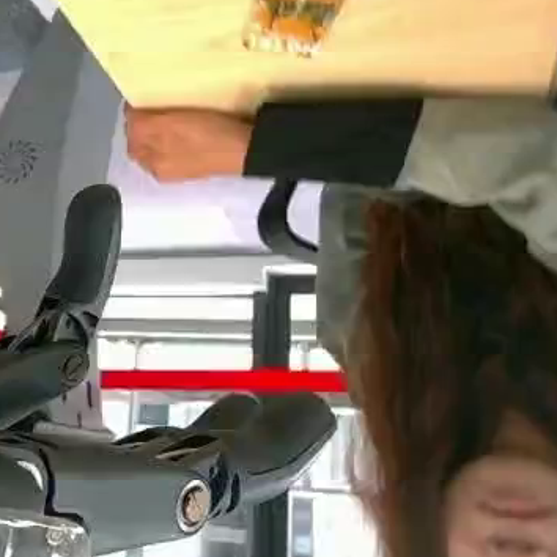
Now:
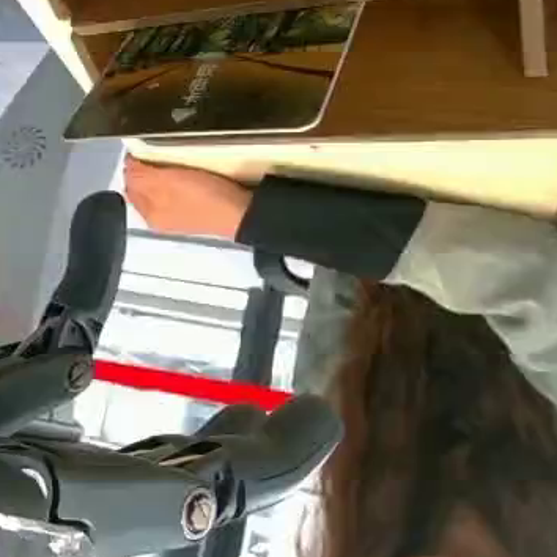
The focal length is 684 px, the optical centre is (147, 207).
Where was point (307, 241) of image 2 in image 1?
[314, 158]
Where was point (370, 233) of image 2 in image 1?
[374, 136]
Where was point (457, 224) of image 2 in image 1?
[455, 113]
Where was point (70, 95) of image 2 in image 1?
[53, 104]
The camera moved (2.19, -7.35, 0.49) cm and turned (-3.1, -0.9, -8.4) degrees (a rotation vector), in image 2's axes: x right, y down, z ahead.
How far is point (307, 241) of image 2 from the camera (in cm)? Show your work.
Same point in image 1: (314, 158)
Lens distortion: small
Without the rotation = (314, 158) rotated by (3.1, 0.9, 8.4) degrees = (334, 146)
Parallax in y = 146 - 241 = -95 px
Pixels from centre = 146 - 207 = -61 px
Depth = (focal length * move down - pixels from centre * move ahead) / parallax = (684 * (-7.35) - (-61) * 0.49) / (-95) = (-5027.4 - (-29.89)) / (-95) = -4997.51 / (-95) = 52.6 cm
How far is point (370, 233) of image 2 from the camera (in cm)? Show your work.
Same point in image 1: (374, 136)
Lens distortion: small
Without the rotation = (374, 136) rotated by (3.1, 0.9, 8.4) degrees = (398, 133)
Parallax in y = 133 - 233 = -100 px
Pixels from centre = 133 - 207 = -74 px
Depth = (focal length * move down - pixels from centre * move ahead) / parallax = (684 * (-7.35) - (-74) * 0.49) / (-100) = (-5027.4 - (-36.26)) / (-100) = -4991.14 / (-100) = 49.9 cm
